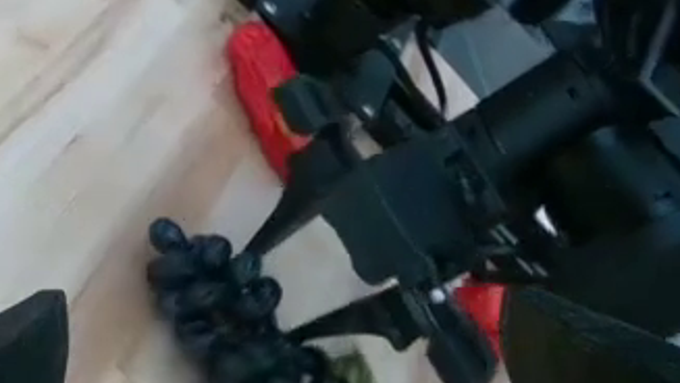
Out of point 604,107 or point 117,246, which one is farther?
point 117,246

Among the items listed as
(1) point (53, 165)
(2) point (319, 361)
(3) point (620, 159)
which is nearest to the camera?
(3) point (620, 159)

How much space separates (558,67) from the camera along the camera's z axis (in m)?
0.326

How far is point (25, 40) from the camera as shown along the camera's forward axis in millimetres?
353

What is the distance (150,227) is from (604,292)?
206 millimetres

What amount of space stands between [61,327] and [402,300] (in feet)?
0.852

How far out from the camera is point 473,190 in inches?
12.48

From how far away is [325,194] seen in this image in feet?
0.978

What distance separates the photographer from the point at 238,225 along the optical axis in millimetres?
411

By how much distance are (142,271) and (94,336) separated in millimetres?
47

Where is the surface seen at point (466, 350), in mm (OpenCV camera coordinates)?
(58, 76, 334)

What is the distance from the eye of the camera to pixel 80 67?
37.2cm

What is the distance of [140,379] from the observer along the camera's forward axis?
0.320 meters

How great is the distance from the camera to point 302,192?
13.66 inches

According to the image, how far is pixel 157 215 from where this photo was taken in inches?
14.51

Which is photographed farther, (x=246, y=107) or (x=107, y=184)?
(x=246, y=107)

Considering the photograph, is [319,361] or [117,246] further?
[319,361]

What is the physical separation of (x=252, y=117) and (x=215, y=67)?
44 mm

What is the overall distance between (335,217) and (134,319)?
0.121m

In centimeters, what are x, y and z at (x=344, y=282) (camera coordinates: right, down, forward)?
(0.1, 6.1, 46.2)

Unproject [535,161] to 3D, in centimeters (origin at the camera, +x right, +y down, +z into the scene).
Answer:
(8.6, -1.3, 32.3)

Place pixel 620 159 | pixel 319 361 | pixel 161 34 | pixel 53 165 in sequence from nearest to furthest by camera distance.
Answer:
pixel 620 159, pixel 53 165, pixel 319 361, pixel 161 34

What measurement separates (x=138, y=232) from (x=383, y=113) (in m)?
0.253
